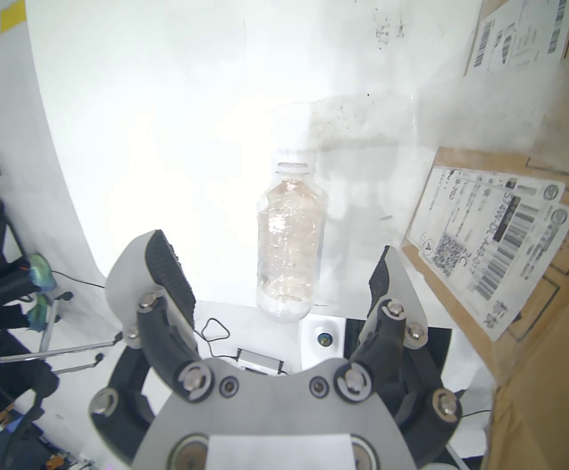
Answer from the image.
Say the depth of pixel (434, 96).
Approximately 17.5 cm.

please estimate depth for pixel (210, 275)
Approximately 30.5 cm.

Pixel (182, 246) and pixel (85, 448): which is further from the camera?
Pixel (85, 448).

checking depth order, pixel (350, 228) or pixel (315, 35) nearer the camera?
Pixel (315, 35).

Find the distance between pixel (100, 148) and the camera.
Approximately 25.5 cm.

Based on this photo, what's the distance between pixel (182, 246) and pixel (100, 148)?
Approximately 15.8 cm.

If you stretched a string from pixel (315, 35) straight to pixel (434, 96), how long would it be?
Approximately 11.7 cm.

